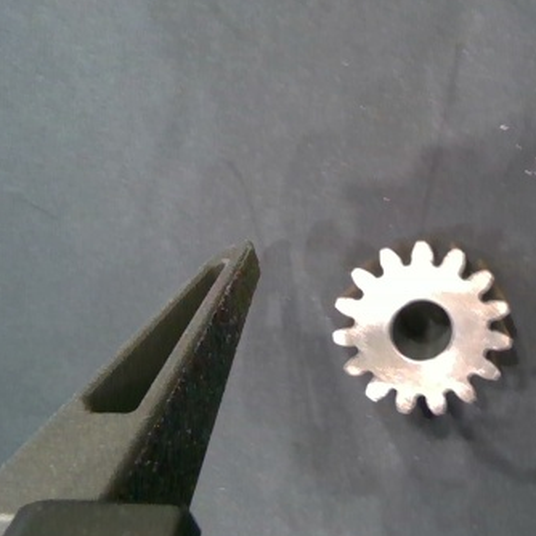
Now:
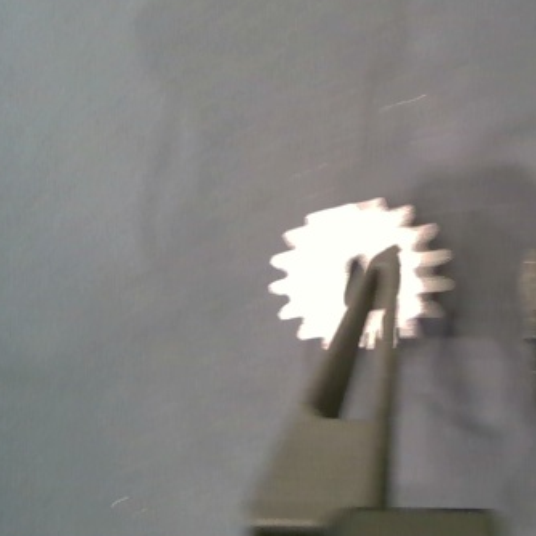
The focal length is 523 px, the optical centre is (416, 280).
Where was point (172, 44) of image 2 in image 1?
[227, 50]
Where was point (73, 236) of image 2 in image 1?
[102, 261]
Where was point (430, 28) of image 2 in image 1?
[528, 49]
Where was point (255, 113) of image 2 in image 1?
[318, 135]
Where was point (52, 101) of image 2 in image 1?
[86, 108]
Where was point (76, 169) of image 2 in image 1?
[109, 186]
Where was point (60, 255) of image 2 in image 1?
[87, 281]
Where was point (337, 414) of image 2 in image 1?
on the gripper
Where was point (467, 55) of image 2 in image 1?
out of view
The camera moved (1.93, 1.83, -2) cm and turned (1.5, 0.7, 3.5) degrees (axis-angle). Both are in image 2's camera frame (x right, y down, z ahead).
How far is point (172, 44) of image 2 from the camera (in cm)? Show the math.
In image 1: (227, 50)
Lens distortion: small
With the camera's turn undone = (227, 50) rotated by (-1.5, -0.7, -3.5) degrees = (209, 77)
Shift in x = 209 - 172 = 37 px
Pixels from centre = 209 - 416 = -207 px
Depth = (focal length * move right - pixels from centre * move ahead) / shift = (523 * 1.93 - (-207) * (-2)) / 37 = (1009.39 - 414) / 37 = 595.39 / 37 = 16.1 cm
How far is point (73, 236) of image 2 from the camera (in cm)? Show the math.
In image 1: (102, 261)
Lens distortion: small
With the camera's turn undone = (102, 261) rotated by (-1.5, -0.7, -3.5) degrees = (93, 294)
Shift in y = 294 - 236 = 58 px
Pixels from centre = 294 - 280 = 14 px
Depth = (focal length * move down - pixels from centre * move ahead) / shift = (523 * 1.83 - 14 * (-2)) / 58 = (957.09 - (-28)) / 58 = 985.09 / 58 = 17.0 cm
